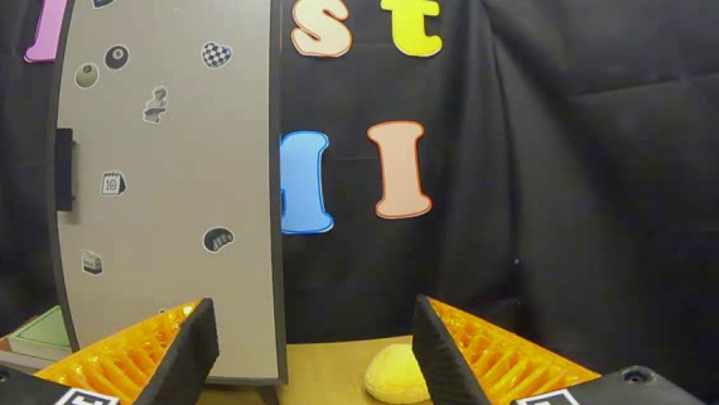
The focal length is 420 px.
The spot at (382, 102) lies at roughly 118 cm from the camera.
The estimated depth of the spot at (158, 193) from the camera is 57 cm.
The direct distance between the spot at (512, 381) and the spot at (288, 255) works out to 106 cm.
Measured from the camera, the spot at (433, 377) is 13 cm away.
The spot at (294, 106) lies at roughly 113 cm from the camera.
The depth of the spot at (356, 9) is 118 cm.
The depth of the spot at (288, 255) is 112 cm.
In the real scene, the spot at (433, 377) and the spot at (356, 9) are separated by 132 cm, point to point.
